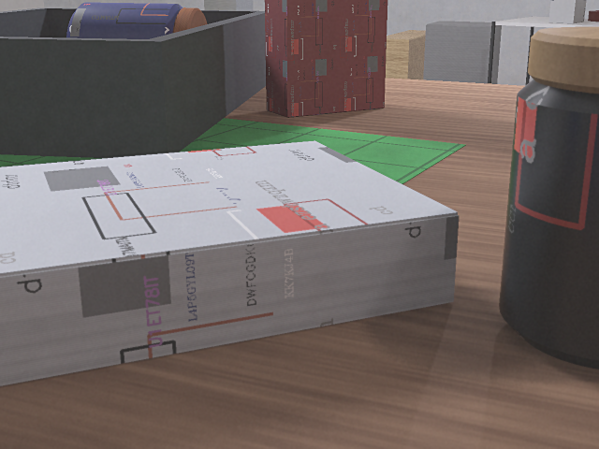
Q: Say which is nearer to the lens: the spot at column 219, row 429 or the spot at column 466, row 283. Reply in plain English.
A: It's the spot at column 219, row 429.
Q: What's the range from the camera to the spot at column 9, row 286? Reply in plain English.
A: Maybe 0.223 m.
Q: distance camera the spot at column 503, row 99
Reply in plain English.
A: 0.743 m from the camera.
Q: Checking: how far is the spot at column 365, row 366 from my camera right now? Reply in plain English.
A: The camera is 0.241 m from the spot at column 365, row 366.
Q: Please report the distance between the lens and the spot at column 518, row 113. Reply in plain English.
A: Its depth is about 0.242 m.
Q: depth from camera for the spot at column 52, row 327
Reply in plain English.
A: Maybe 0.232 m.
Q: Estimate the real-world distance between the spot at column 503, row 99 and the spot at column 365, row 366. Reply in plain English.
A: Around 0.557 m.
